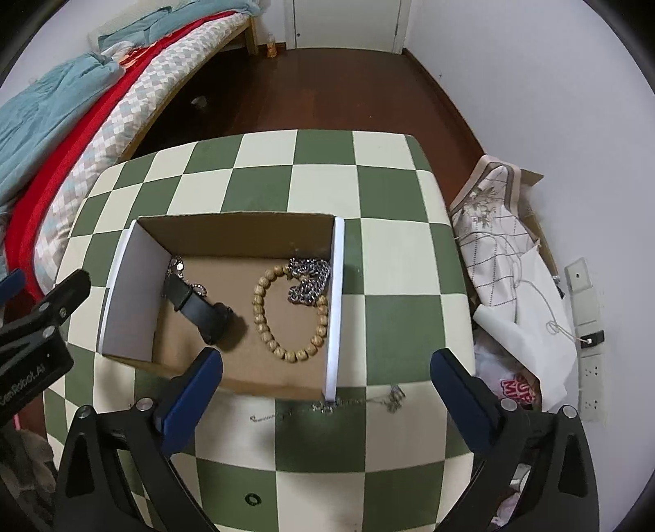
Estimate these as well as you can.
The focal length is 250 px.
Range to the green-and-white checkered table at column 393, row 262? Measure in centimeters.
23.8 centimeters
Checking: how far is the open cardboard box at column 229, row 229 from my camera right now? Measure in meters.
0.190 meters
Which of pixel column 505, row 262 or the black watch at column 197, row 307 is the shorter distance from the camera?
the black watch at column 197, row 307
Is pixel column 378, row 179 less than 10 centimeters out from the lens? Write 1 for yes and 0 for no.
0
